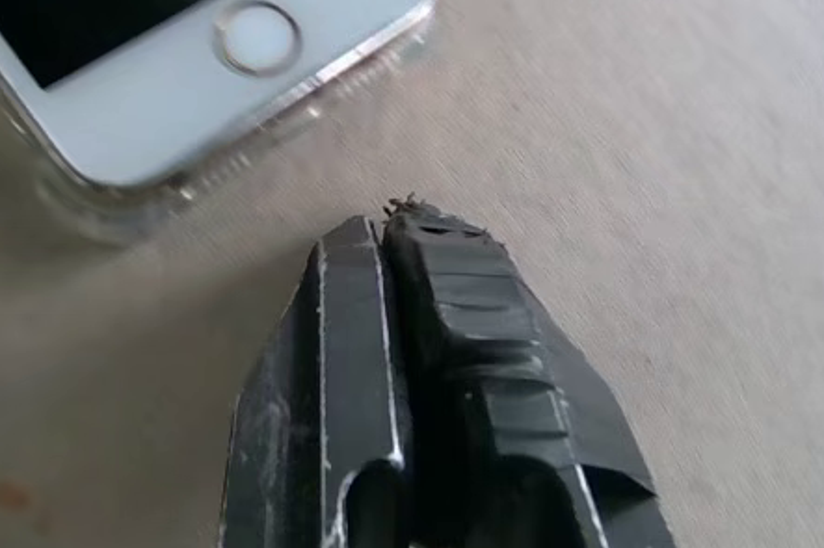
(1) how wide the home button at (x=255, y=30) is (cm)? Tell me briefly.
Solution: 1.1 centimetres
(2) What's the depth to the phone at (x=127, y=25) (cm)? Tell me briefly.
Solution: Roughly 9.2 centimetres from the viewpoint.
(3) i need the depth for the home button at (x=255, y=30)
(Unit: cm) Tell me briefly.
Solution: About 9.5 centimetres from the camera.
